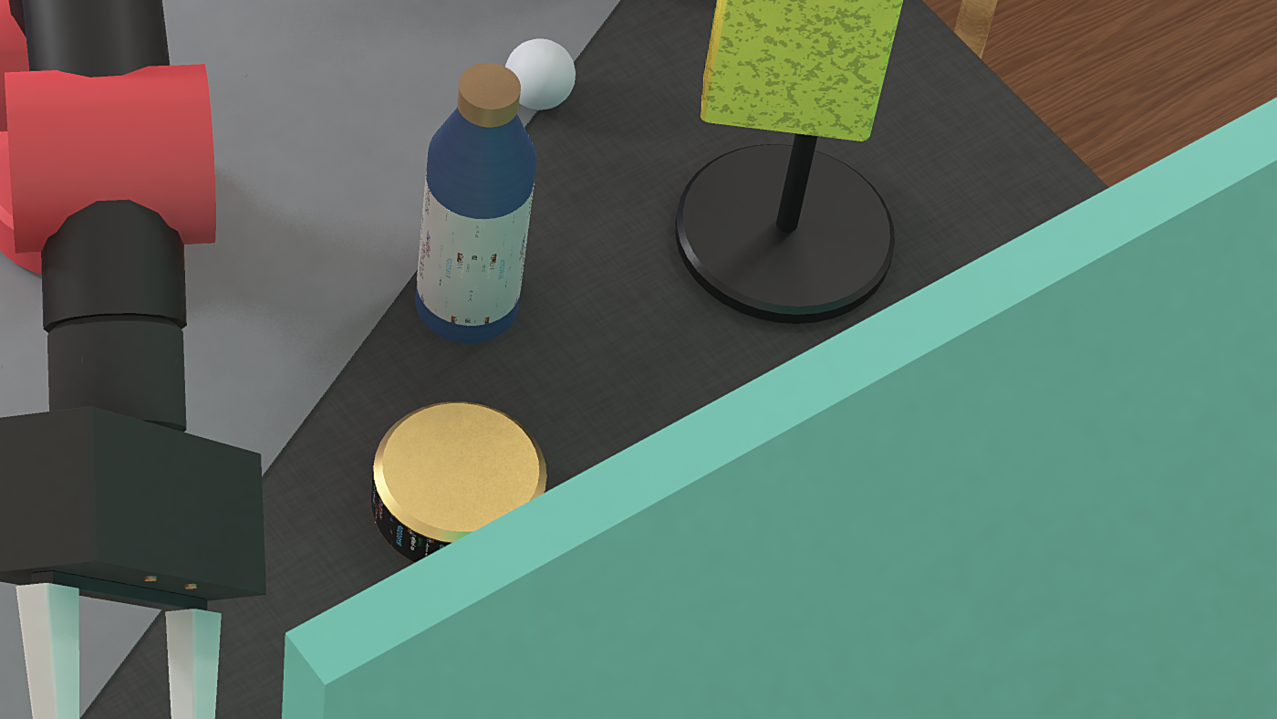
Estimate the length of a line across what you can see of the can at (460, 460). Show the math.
True size ≈ 8.6 cm
Edge pixels: (372, 509), (523, 427)
Size in pixels = √((523 - 372)² + (509 - 427)²) = 172 px
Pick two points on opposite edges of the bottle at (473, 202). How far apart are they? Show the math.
True size ≈ 5.2 cm
Edge pixels: (424, 198), (530, 207)
Size in pixels = √((530 - 424)² + (207 - 198)²) = 106 px
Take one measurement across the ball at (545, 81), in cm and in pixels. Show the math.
True size ≈ 3.7 cm
Edge pixels: (530, 40), (555, 105)
Size in pixels = √((555 - 530)² + (105 - 40)²) = 70 px
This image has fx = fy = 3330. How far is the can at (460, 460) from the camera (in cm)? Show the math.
Depth = focal length × true size / size in pixels = 3330 × 8.6 / 172 = 166.5 cm
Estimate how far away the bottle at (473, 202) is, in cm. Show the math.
Depth = focal length × true size / size in pixels = 3330 × 5.2 / 106 = 163.4 cm
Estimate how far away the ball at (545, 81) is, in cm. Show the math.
Depth = focal length × true size / size in pixels = 3330 × 3.7 / 70 = 176.0 cm
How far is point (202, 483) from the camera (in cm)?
133.8
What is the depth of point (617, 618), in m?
1.003
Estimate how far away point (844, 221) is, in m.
1.777
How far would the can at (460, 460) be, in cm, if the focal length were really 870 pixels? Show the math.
Depth = focal length × true size / size in pixels = 870 × 8.6 / 172 = 43.5 cm
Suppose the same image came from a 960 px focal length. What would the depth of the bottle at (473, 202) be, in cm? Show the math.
Depth = focal length × true size / size in pixels = 960 × 5.2 / 106 = 47.1 cm
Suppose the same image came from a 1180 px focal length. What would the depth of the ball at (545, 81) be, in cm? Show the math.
Depth = focal length × true size / size in pixels = 1180 × 3.7 / 70 = 62.4 cm
